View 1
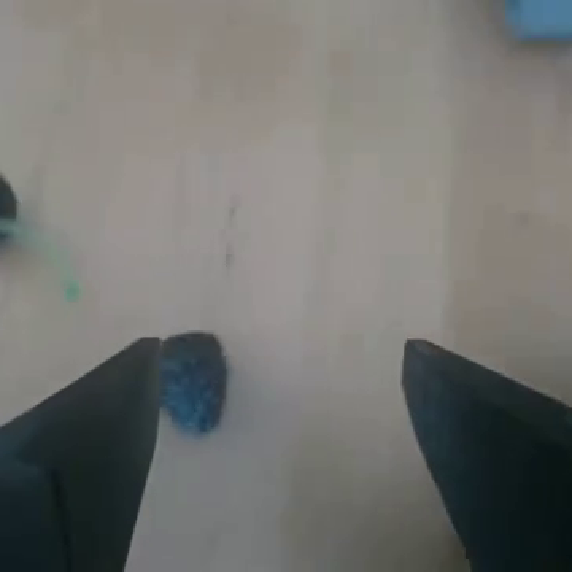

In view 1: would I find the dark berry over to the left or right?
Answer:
left
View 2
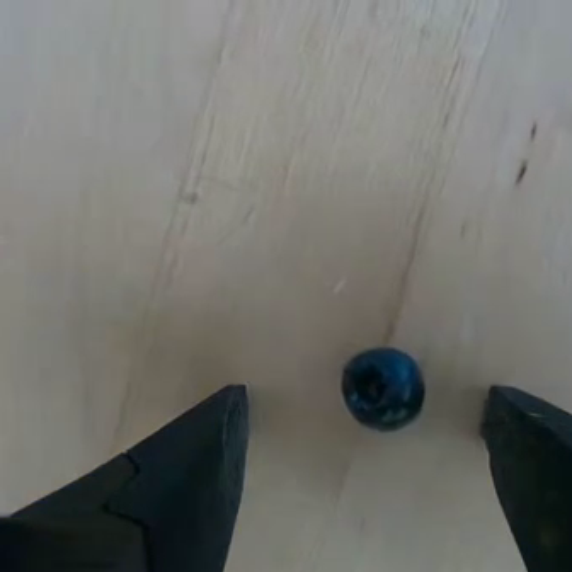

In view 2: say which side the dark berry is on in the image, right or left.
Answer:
right
